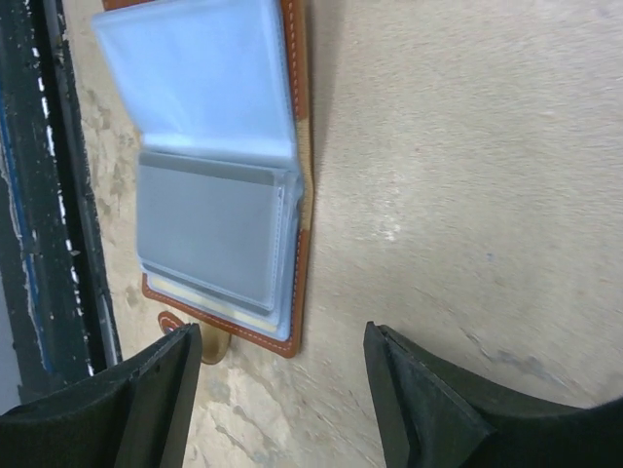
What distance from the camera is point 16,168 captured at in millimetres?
295

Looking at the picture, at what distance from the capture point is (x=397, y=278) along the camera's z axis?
0.15 m

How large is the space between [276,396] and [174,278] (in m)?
0.07

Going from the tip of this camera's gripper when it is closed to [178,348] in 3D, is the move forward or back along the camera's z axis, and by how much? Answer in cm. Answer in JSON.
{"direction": "back", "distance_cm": 3.6}

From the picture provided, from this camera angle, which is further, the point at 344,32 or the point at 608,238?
the point at 344,32

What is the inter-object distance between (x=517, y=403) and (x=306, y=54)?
13.6 centimetres

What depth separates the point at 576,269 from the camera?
0.409 feet

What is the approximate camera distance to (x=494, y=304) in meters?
0.14

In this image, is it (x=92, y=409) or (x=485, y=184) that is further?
(x=485, y=184)

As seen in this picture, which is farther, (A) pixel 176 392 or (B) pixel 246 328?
(B) pixel 246 328

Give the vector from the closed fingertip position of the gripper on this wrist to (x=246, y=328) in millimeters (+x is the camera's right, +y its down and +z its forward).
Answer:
(-19, 14, 41)

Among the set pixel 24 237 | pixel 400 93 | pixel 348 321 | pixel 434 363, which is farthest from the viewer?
pixel 24 237

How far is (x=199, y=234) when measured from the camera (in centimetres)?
18.9

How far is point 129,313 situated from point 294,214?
0.15 metres

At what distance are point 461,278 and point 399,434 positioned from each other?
6.0 centimetres

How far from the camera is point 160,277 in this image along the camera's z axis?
0.21 meters

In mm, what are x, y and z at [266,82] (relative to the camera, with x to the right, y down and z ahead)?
(-16, -53, 149)

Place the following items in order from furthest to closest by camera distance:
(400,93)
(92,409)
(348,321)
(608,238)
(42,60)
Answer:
1. (42,60)
2. (348,321)
3. (400,93)
4. (608,238)
5. (92,409)

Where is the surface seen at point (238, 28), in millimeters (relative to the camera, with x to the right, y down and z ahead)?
(-25, -69, 142)

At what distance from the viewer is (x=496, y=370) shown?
14.1cm

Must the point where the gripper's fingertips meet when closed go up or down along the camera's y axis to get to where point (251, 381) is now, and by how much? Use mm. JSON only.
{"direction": "down", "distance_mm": 44}

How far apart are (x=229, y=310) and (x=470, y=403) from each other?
13.6 centimetres

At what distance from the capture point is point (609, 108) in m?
0.12

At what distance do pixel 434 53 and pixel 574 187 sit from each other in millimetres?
58

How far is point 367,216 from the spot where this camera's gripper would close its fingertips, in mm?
47

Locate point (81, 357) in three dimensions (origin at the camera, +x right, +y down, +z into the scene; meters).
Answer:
(-0.164, 0.088, 0.290)

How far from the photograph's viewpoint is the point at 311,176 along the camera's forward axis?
16.8 centimetres
